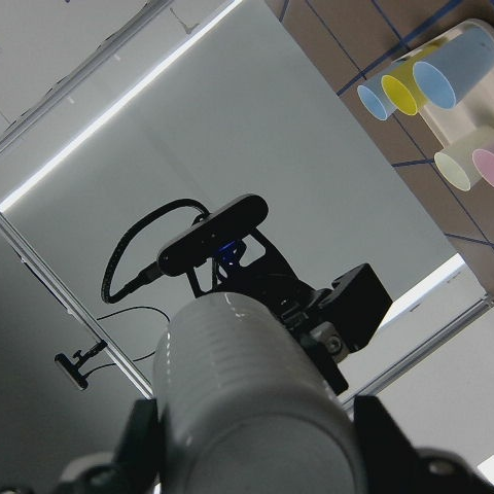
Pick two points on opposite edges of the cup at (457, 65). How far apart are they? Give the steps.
Actual size ≈ 6.4 cm
Endpoints: (440, 47), (476, 84)
Apparent size = √((476 − 440)² + (84 − 47)²) = 52 px
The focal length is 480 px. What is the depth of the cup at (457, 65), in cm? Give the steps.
Distance from the camera = focal length × actual size / apparent size = 480 × 6.4 / 52 = 59.1 cm
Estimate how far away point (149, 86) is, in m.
2.37
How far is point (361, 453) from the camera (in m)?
0.12
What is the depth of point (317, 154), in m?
2.42
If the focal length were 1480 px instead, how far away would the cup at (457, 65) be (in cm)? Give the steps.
Distance from the camera = focal length × actual size / apparent size = 1480 × 6.4 / 52 = 182.2 cm
